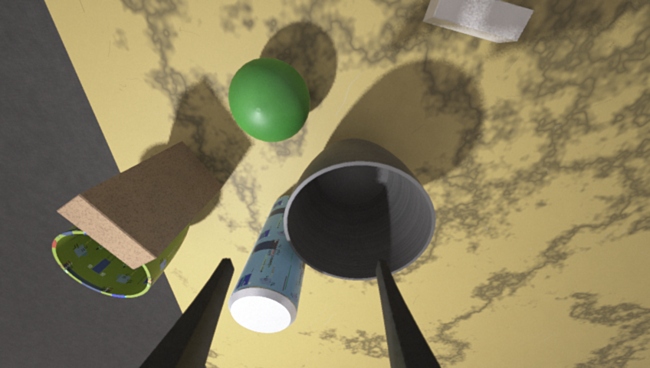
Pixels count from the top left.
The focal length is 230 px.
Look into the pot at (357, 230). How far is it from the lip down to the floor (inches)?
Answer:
3.7 in.
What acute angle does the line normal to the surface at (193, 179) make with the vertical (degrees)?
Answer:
90 degrees.
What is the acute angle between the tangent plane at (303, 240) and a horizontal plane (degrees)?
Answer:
87 degrees.
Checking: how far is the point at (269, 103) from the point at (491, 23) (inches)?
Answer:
6.7 in.
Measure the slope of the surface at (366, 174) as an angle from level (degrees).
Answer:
0 degrees.
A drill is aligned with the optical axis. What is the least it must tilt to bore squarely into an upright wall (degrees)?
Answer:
61 degrees.
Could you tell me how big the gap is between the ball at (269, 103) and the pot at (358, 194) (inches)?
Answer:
1.0 in.
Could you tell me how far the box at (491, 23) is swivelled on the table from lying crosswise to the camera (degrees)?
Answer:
13 degrees.
